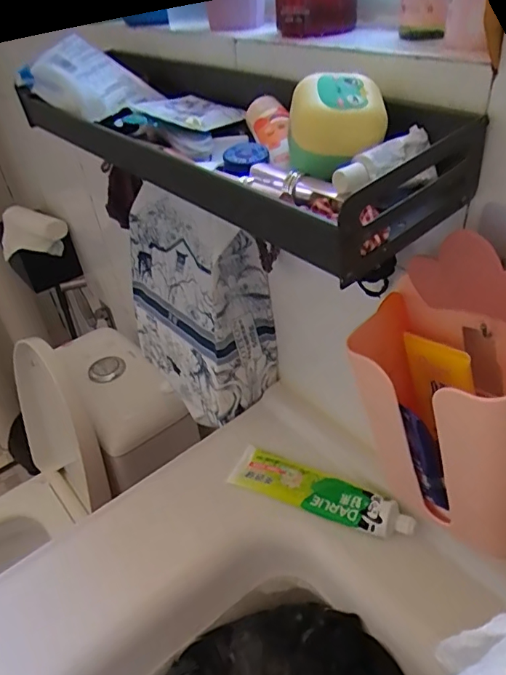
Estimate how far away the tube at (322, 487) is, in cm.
55.3
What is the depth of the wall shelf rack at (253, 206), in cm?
41.8
